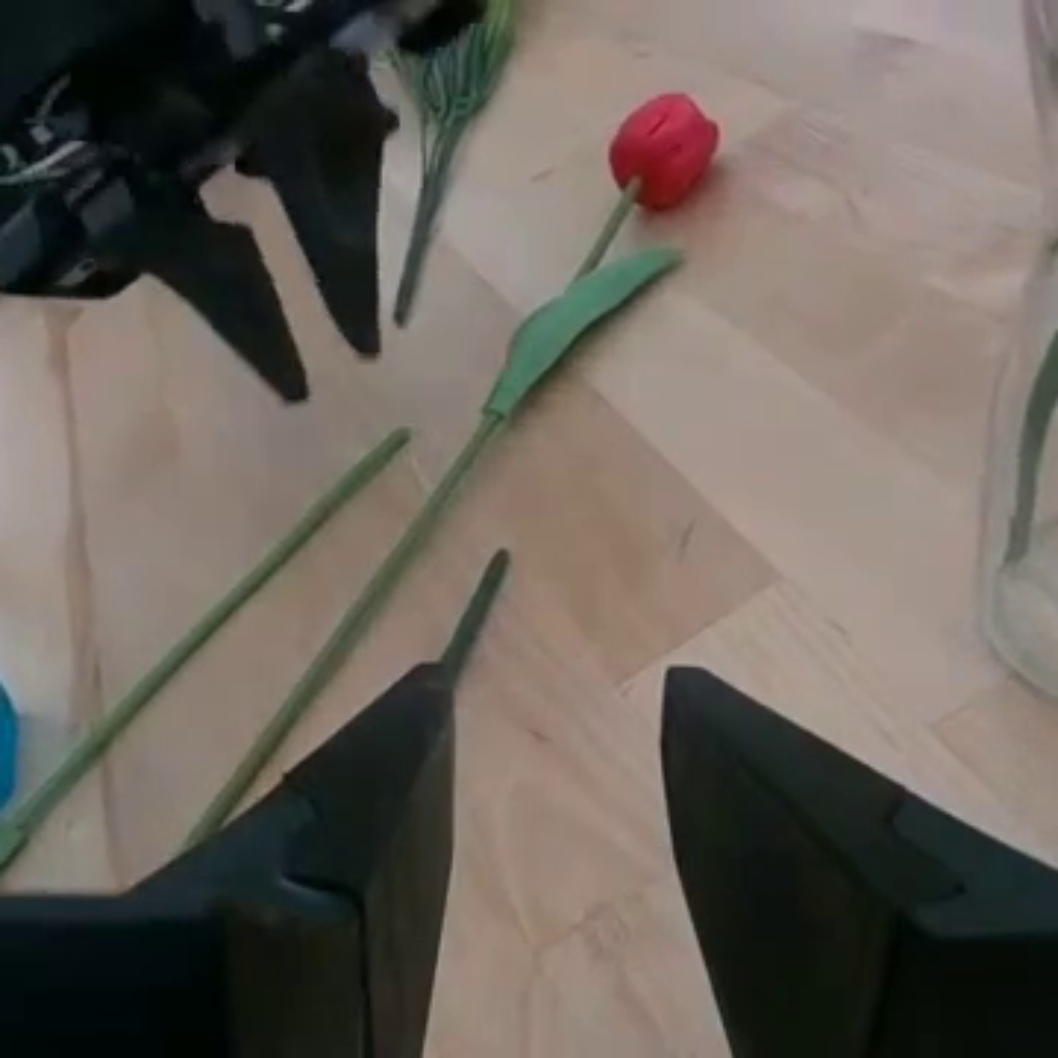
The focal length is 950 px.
narrower than 5.9 centimetres, the red tulip bud seen at [662, 148]? (Y/N)
=> Y
Compute the depth of the thin green stem seen at [389, 574] in camera coordinates.
=> 28.6 centimetres
